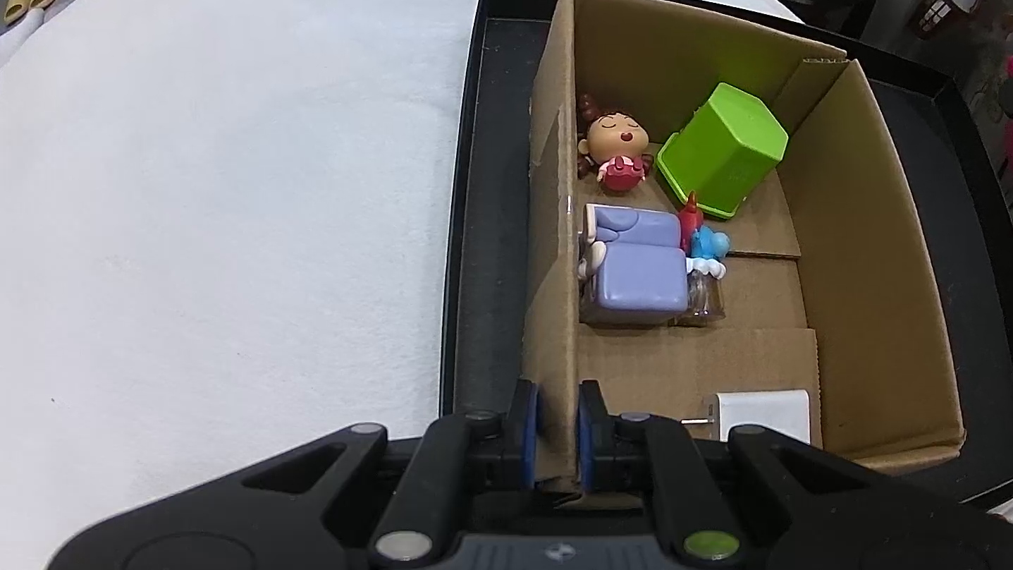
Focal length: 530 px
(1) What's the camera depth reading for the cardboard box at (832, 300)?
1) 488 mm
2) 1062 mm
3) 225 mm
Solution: 3
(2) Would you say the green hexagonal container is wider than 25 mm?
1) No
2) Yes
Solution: 2
